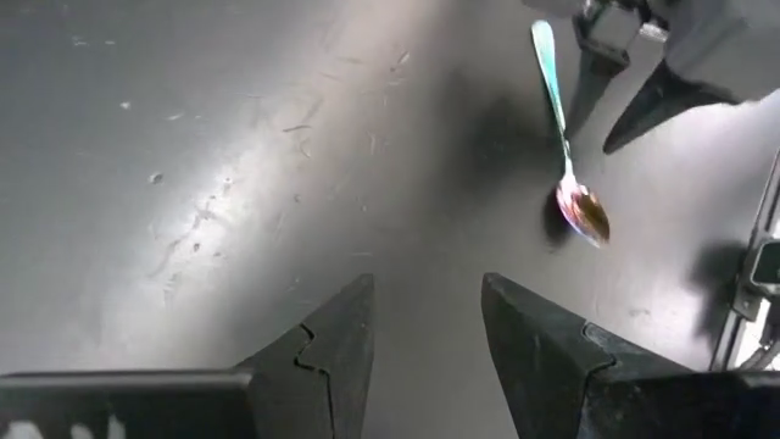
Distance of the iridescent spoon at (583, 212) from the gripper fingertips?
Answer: 21.0 centimetres, roughly.
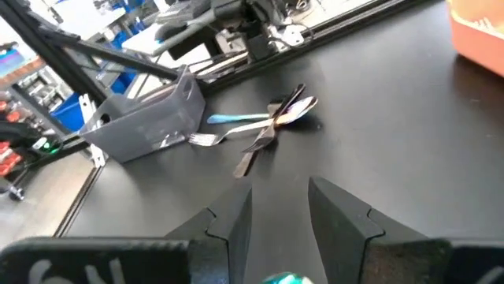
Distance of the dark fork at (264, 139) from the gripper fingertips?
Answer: 23.9 centimetres, roughly.
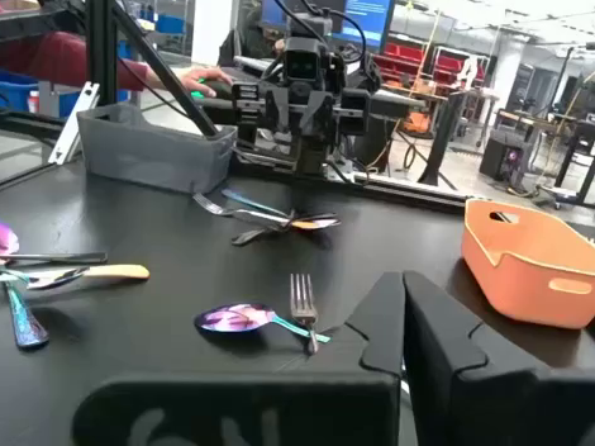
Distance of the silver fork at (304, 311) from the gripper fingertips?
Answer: 28.4 centimetres, roughly.
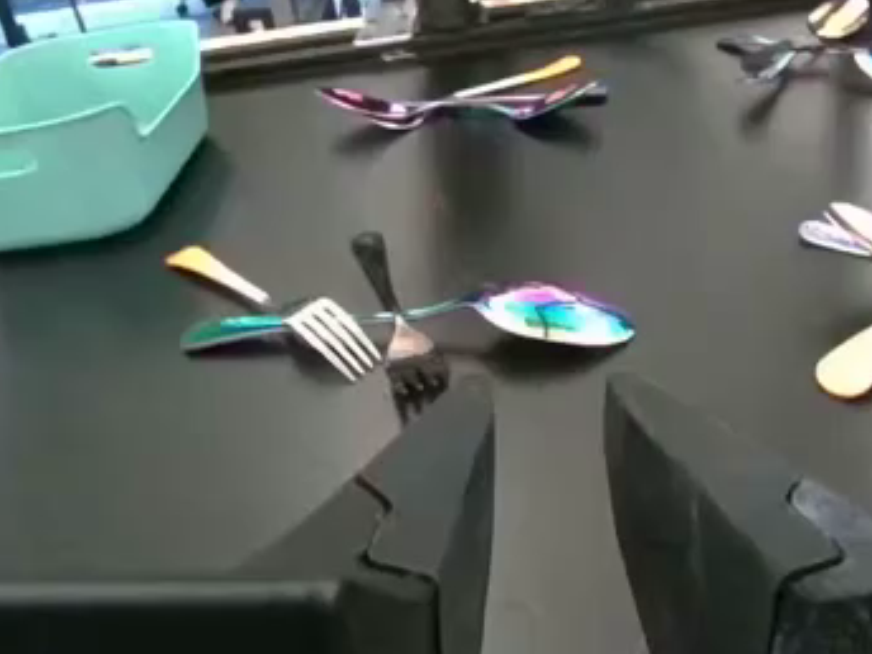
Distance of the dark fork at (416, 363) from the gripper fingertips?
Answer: 23.1 centimetres, roughly.
